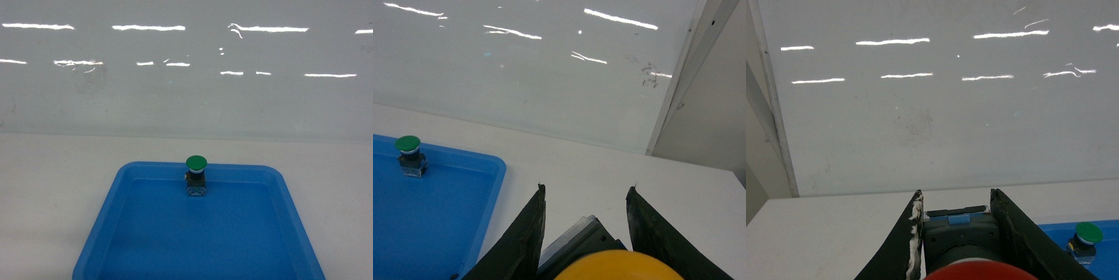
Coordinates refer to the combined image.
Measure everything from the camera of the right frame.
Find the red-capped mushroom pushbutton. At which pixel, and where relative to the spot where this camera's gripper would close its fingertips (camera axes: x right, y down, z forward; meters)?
(976, 270), offset (0.000, 0.007, -0.044)

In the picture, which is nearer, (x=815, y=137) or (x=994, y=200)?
(x=994, y=200)

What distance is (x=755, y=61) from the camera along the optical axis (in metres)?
0.540

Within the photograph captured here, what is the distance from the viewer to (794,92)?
0.541 m

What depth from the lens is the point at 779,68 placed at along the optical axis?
1.726 ft

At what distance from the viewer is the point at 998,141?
58.4cm

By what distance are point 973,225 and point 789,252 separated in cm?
52.2

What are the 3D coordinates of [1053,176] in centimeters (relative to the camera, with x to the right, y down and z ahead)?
(30.3, 7.8, 61.5)

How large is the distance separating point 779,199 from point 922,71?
1.576 feet

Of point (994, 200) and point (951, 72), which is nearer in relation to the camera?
point (994, 200)

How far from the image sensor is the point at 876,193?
59.3cm

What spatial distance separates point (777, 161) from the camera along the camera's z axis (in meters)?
0.599

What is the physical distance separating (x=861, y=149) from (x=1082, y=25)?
579mm

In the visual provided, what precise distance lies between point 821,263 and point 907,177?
0.856 ft

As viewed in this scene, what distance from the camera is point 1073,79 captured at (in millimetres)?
544

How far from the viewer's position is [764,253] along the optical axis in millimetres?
464

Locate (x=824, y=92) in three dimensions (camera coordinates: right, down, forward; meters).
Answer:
(-0.265, -0.124, 0.542)
